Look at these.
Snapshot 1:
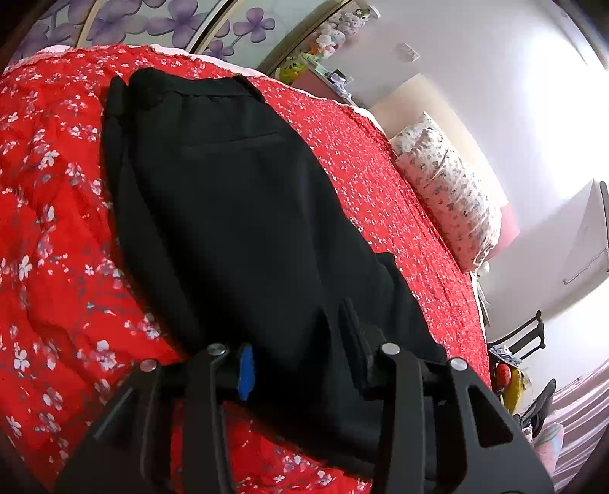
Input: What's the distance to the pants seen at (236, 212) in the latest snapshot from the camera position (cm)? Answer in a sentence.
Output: The pants seen at (236, 212) in the latest snapshot lies at roughly 11.9 centimeters from the camera.
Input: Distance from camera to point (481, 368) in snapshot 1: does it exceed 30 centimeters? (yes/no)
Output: Yes
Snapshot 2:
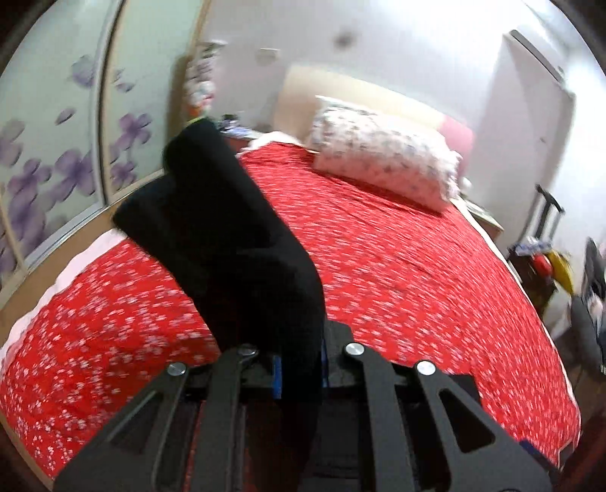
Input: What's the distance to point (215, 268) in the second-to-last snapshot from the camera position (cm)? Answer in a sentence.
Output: The photo places point (215, 268) in the second-to-last snapshot at a depth of 9.7 centimeters.
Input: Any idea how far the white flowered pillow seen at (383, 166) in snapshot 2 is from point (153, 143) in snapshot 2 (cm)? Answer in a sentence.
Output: A string stretched from the white flowered pillow seen at (383, 166) in snapshot 2 to point (153, 143) in snapshot 2 would measure 168.7 centimeters.
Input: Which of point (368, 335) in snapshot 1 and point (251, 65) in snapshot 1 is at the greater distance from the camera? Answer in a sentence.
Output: As for point (368, 335) in snapshot 1 and point (251, 65) in snapshot 1, the farther away is point (251, 65) in snapshot 1.
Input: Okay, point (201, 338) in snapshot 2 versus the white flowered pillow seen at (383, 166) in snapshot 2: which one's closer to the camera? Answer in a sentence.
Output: Between point (201, 338) in snapshot 2 and the white flowered pillow seen at (383, 166) in snapshot 2, the one more in the foreground is point (201, 338) in snapshot 2.
